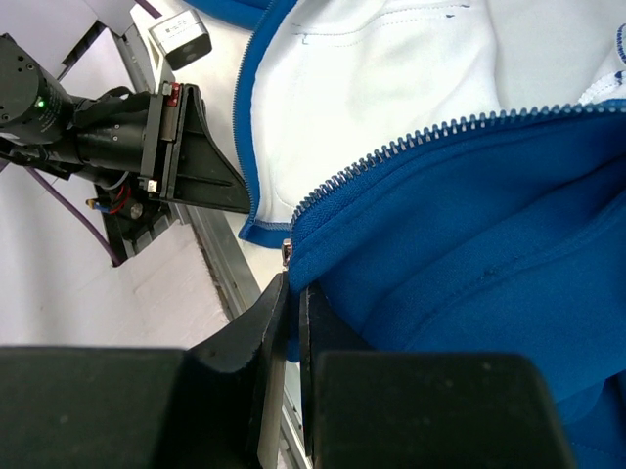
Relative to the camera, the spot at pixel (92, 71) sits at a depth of 613 mm.
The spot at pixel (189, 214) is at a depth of 439 mm.
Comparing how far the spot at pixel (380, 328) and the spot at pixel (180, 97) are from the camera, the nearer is the spot at pixel (380, 328).
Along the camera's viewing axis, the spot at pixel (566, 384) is 149 mm out.
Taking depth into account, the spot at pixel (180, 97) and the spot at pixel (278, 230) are 137 mm apart.
